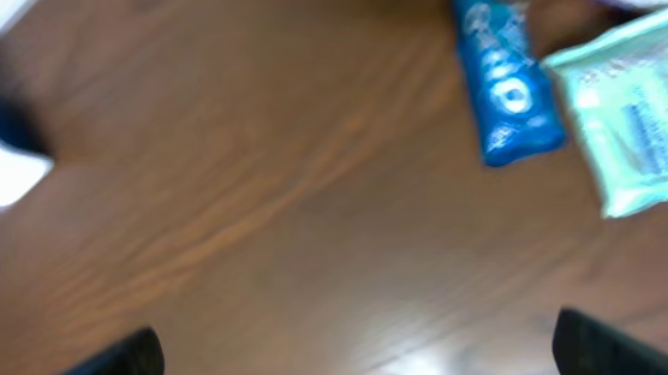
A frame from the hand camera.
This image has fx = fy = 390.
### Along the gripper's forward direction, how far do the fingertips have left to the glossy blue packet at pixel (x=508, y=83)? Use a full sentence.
Moving straight along its axis, the tool tip reaches the level of the glossy blue packet at pixel (x=508, y=83) after 220 mm.

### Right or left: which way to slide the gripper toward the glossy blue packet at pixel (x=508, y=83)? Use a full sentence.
Horizontally, the glossy blue packet at pixel (x=508, y=83) is offset from the gripper to the right.

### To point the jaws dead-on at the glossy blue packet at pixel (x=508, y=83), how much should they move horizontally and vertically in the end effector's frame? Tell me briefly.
It's 116 mm right and 36 mm up.

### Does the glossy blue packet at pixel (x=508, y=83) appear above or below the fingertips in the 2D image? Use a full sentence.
In the 2D image, the glossy blue packet at pixel (x=508, y=83) is above the fingertips.

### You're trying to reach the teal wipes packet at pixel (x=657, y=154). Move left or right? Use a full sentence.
From the hand's current position, the teal wipes packet at pixel (x=657, y=154) is to the right.

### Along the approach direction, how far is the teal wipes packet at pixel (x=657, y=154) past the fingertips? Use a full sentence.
Along the gripper's pointing direction, the teal wipes packet at pixel (x=657, y=154) lies ahead of the fingertips by 190 mm.

